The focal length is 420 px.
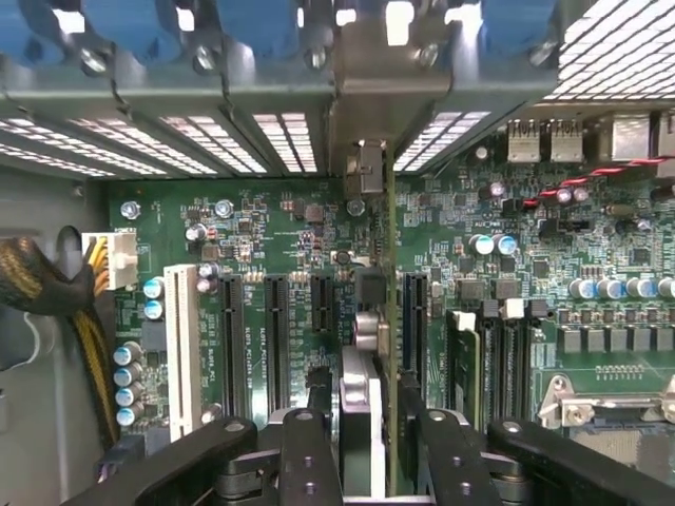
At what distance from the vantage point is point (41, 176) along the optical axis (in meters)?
0.152

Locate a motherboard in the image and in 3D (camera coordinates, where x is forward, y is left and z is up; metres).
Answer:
(263, 241), at (0.186, 0.033, 0.007)

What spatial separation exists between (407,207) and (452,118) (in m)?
0.090

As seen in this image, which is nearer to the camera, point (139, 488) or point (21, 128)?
point (139, 488)

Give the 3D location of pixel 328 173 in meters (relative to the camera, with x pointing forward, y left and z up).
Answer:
(0.175, 0.003, 0.036)

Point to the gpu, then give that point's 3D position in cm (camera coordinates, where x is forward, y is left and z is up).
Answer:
(370, 317), at (12.9, -1.1, -1.8)

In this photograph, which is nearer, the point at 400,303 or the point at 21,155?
the point at 21,155

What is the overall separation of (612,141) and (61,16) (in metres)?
0.177

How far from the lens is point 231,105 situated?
0.084 meters

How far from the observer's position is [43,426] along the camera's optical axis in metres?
0.153

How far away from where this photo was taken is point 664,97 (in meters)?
0.145

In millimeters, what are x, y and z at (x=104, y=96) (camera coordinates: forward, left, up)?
(78, 44, 31)

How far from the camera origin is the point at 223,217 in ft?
0.608

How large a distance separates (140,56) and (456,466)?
0.098 meters

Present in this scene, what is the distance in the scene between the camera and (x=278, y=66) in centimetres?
7.6

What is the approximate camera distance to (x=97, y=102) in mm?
81

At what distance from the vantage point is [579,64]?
0.117m
